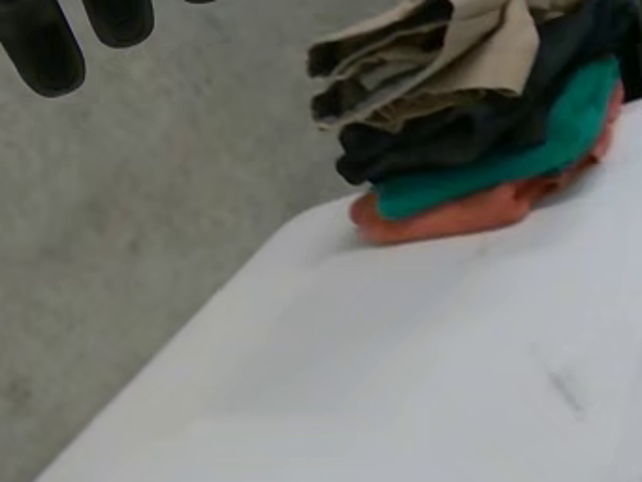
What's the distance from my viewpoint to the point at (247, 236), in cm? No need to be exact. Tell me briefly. 95 centimeters or so.
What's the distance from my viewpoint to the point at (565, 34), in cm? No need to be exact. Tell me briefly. 59 centimeters or so.
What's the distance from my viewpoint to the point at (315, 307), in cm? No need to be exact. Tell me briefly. 68 centimeters or so.
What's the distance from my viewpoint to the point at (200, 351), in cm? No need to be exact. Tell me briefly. 75 centimeters or so.
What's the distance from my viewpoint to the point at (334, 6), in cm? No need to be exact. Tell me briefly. 119 centimeters or so.
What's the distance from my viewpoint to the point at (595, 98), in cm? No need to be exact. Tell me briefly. 59 centimeters or so.
